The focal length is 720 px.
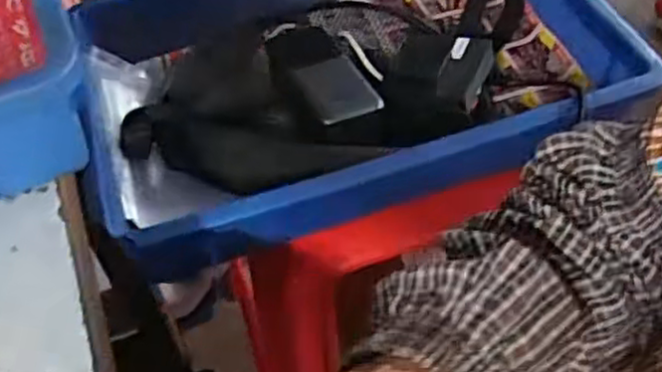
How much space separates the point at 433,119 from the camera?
583 millimetres

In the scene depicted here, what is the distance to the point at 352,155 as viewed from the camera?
0.533 m

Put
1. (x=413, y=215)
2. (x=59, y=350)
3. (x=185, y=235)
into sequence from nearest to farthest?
(x=59, y=350)
(x=185, y=235)
(x=413, y=215)

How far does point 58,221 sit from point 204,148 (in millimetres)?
219

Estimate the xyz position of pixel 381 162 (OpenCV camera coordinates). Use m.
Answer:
(0.035, -0.016, 0.500)

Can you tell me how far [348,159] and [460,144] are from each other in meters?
0.081

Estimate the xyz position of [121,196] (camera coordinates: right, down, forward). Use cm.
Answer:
(-15.9, 0.8, 54.9)

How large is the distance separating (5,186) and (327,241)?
265mm

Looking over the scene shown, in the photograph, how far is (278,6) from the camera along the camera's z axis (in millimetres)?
693

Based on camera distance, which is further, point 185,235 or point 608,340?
point 185,235

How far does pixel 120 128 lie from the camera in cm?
59.7

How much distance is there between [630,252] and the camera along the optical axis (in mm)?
325

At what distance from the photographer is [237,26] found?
695 mm

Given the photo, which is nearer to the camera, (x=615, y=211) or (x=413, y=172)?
(x=615, y=211)

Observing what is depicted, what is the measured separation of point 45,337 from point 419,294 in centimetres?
17.1

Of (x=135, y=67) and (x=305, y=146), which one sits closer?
(x=305, y=146)

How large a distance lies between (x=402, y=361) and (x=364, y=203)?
0.925ft

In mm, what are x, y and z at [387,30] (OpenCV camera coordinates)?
(54, -150, 692)

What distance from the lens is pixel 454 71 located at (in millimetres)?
583

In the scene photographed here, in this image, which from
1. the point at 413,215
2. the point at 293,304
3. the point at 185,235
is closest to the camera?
the point at 185,235

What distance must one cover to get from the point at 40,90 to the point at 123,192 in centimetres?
22.4

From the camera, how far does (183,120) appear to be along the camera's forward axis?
601 millimetres

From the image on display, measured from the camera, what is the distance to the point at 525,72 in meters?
0.644
